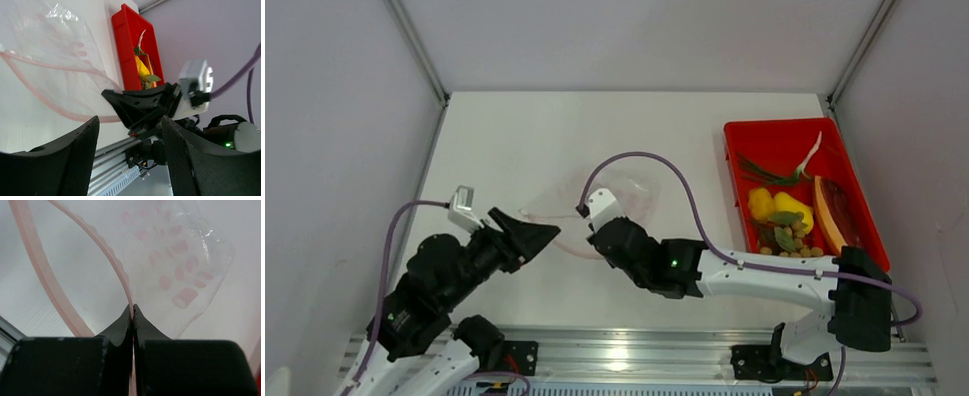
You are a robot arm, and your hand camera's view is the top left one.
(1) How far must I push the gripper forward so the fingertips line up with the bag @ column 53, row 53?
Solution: approx. 25.1 cm
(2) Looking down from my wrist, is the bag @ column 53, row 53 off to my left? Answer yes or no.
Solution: yes
